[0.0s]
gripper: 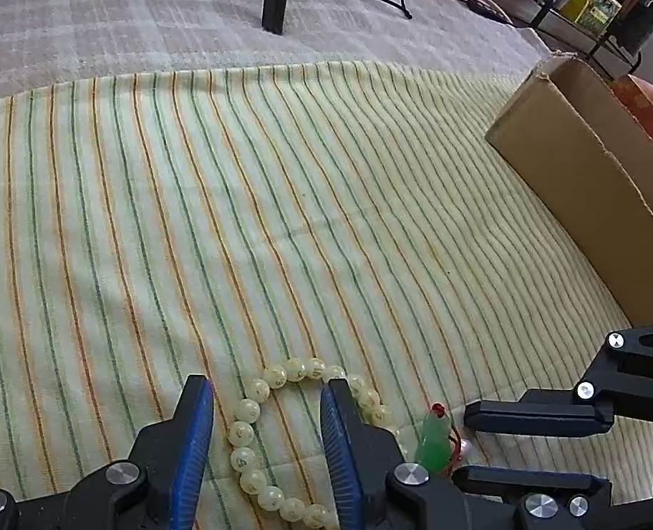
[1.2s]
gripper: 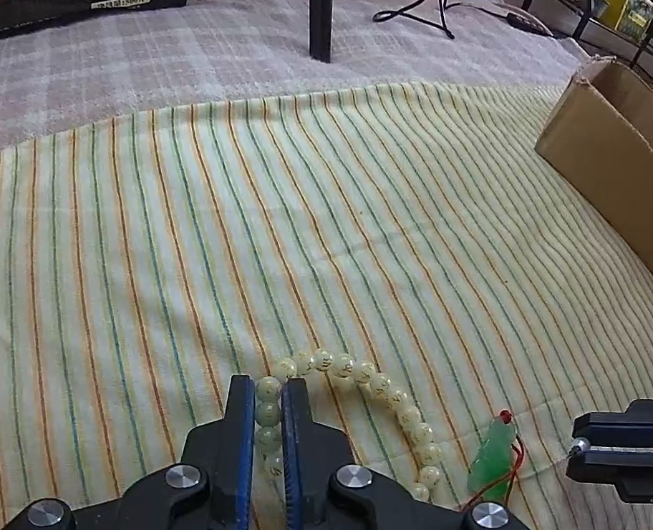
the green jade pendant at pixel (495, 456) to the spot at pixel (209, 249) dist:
12.7 cm.
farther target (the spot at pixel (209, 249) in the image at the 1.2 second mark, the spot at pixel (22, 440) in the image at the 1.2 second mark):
The spot at pixel (209, 249) in the image at the 1.2 second mark.
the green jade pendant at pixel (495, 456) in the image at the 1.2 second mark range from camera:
13.6 cm.
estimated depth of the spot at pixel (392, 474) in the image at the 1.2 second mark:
12.7 cm.
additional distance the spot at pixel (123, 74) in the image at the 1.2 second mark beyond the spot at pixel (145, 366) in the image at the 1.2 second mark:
8.8 cm.
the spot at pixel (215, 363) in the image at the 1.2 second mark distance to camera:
13.3 cm.
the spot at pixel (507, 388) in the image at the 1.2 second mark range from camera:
15.7 cm.
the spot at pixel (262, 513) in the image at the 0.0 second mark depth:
11.4 cm.
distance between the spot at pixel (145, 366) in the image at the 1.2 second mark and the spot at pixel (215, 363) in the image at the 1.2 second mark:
2.2 cm.
